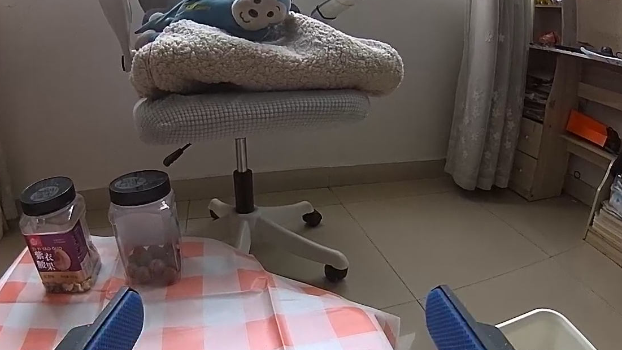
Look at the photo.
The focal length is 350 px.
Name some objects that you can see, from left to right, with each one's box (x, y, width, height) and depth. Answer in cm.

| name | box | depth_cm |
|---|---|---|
| clear plastic jar | [19, 177, 82, 116] | 42.4 |
| clear plastic jar | [108, 170, 73, 118] | 46.2 |

